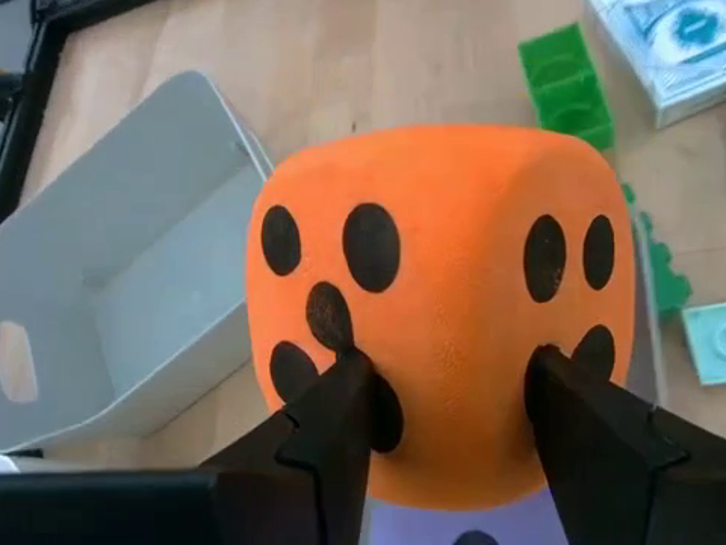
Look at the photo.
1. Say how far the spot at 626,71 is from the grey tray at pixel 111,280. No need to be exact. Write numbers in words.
Thirty-six centimetres.
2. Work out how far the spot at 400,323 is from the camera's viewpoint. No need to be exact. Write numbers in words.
Nine centimetres.
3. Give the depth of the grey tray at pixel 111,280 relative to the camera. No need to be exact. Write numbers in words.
Thirty-six centimetres.
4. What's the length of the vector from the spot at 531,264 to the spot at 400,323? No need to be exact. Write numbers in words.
Three centimetres.
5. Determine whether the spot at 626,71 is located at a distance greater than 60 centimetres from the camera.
Nope.
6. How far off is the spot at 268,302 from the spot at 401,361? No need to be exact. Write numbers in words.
Four centimetres.
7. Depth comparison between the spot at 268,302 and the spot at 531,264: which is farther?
The spot at 268,302.
